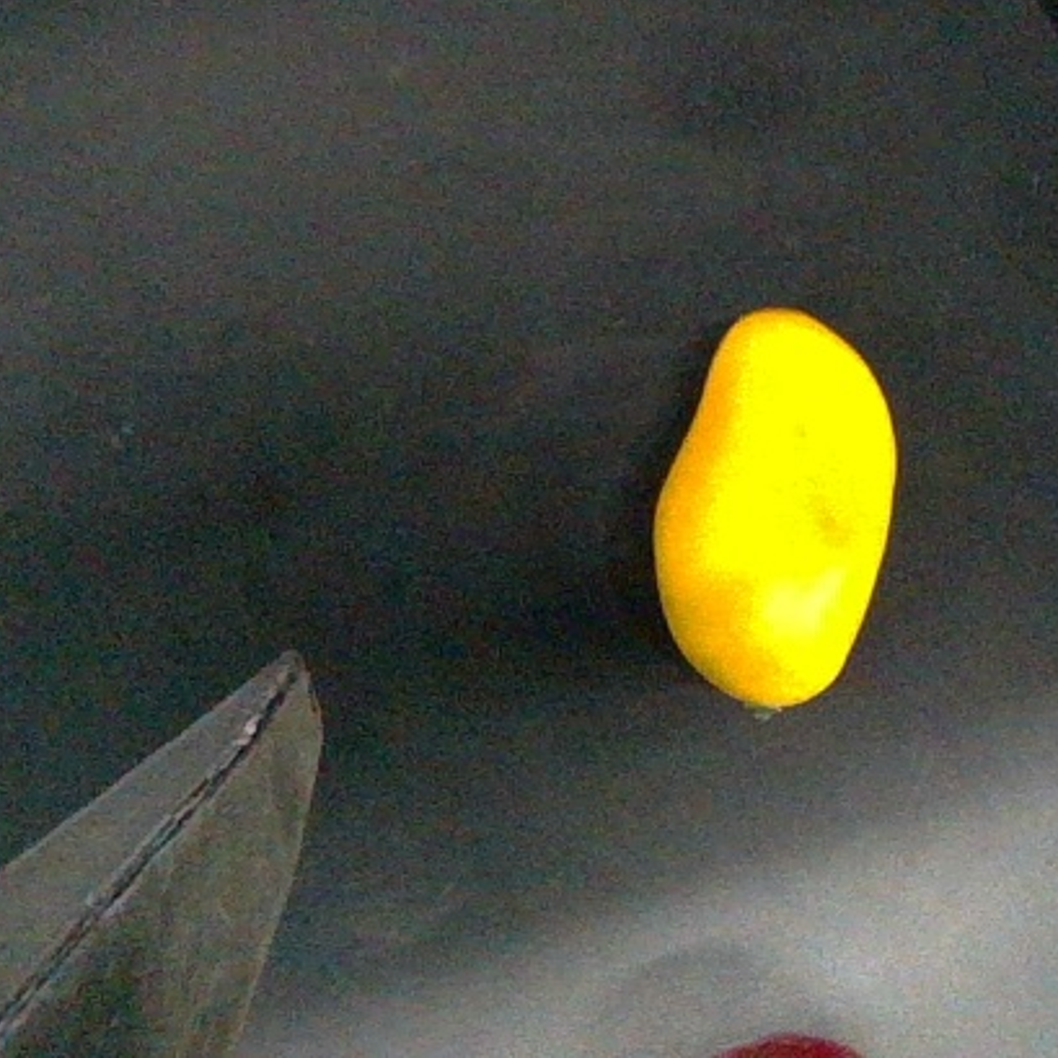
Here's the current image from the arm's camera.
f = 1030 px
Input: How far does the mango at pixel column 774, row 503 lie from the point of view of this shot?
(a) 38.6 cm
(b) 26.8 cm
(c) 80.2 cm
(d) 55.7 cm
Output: (b) 26.8 cm
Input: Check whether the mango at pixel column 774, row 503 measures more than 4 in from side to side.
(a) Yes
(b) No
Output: (b) No
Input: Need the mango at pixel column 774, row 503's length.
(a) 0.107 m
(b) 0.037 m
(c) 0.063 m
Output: (a) 0.107 m
